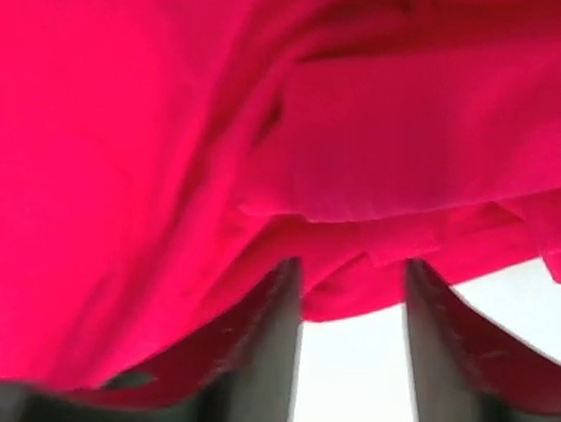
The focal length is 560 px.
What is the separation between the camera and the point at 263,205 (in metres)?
0.228

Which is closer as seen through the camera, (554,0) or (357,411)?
(554,0)

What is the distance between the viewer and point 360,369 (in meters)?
0.258

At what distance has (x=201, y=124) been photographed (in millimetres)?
228

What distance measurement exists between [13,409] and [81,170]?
0.215 metres

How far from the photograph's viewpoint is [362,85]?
0.201 meters

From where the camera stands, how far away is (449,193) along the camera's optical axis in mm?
199

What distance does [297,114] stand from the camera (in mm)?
209

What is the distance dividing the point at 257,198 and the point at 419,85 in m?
0.077

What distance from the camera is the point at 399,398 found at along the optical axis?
0.263 metres

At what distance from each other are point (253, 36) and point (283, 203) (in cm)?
6.2

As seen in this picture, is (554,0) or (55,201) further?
(55,201)

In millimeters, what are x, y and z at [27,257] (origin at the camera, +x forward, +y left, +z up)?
(270, 115, -21)

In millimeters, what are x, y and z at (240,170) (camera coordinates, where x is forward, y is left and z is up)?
(232, 16, 17)

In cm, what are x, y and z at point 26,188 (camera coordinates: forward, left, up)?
(25.3, 10.7, 0.9)

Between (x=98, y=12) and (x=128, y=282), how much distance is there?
0.385 ft

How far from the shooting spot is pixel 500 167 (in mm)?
194

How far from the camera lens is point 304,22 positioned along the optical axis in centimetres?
20.5

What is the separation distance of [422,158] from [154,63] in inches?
4.14

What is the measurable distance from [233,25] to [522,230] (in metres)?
0.137

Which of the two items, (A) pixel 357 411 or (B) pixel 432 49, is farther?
(A) pixel 357 411
